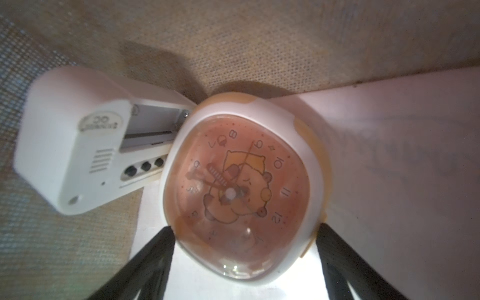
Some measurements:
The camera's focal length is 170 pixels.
> Alignment to the white boxy digital clock @ [78, 155], two components please: lateral and vertical. Report lengths in mm.
Left 62 mm, up 57 mm
> Distance of the alarm clock @ [238, 187] from the gripper fingertips, in mm?
30 mm
